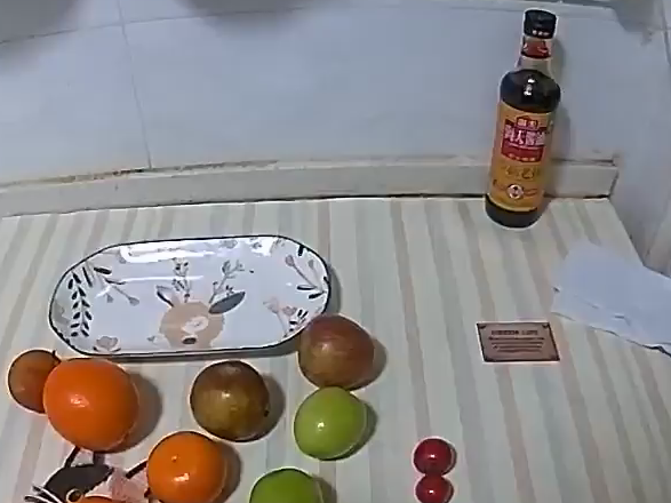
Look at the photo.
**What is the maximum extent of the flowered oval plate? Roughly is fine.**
28 cm

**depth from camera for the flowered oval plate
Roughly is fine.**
69 cm

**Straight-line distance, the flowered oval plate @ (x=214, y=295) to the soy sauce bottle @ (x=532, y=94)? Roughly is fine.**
37 cm

